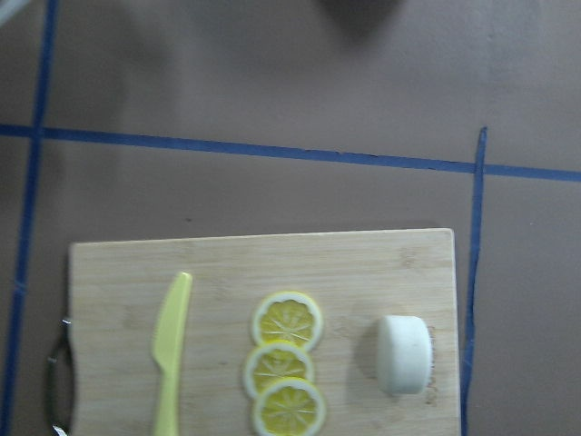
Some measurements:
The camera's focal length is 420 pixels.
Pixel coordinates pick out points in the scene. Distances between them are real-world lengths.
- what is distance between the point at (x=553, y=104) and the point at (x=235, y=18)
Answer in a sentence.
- The distance separating the point at (x=553, y=104) and the point at (x=235, y=18) is roughly 318 mm.
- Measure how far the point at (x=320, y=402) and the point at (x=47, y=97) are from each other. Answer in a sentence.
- distance from the point at (x=320, y=402) to the point at (x=47, y=97) is roughly 355 mm
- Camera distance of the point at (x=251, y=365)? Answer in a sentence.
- From where the picture was taken, the point at (x=251, y=365) is about 358 mm away.
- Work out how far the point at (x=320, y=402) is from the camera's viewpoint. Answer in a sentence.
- From the viewpoint of this photo, the point at (x=320, y=402) is 361 mm away.
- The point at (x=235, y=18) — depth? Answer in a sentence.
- In this image, the depth of the point at (x=235, y=18) is roughly 388 mm.
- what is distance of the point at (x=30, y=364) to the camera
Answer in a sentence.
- Relative to the camera, the point at (x=30, y=364) sits at a depth of 353 mm.
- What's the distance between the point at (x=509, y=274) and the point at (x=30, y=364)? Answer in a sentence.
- Between the point at (x=509, y=274) and the point at (x=30, y=364), the distance is 434 mm.
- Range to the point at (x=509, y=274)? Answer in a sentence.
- The camera's distance to the point at (x=509, y=274) comes out to 399 mm.
